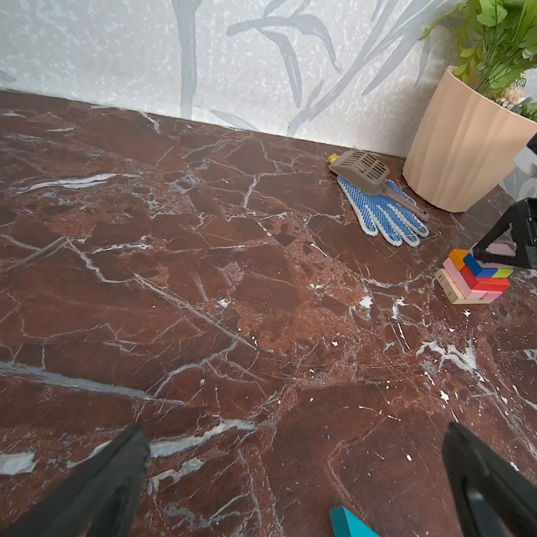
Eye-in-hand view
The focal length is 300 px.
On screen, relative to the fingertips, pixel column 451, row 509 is lower.
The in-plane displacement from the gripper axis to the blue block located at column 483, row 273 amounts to 0.25 m to the right and 0.09 m down.
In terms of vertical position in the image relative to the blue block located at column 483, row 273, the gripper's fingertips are further down.
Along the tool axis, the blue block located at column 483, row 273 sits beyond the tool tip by 0.28 m.
